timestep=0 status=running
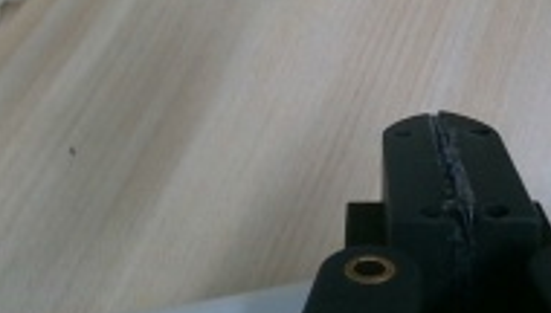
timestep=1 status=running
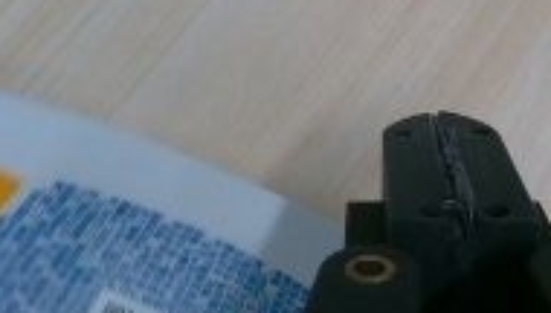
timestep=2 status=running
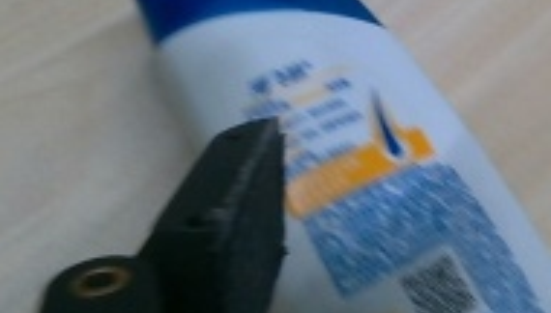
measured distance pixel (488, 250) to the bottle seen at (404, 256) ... 17 millimeters.
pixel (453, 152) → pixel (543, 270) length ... 31 millimeters.
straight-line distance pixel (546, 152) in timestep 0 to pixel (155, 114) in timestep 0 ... 90 millimeters.
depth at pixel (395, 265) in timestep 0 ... 71 millimeters.
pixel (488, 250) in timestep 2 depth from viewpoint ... 121 millimeters.
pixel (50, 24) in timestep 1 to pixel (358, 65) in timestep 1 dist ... 66 millimeters.
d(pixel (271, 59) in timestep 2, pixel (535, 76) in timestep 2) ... 87 millimeters.
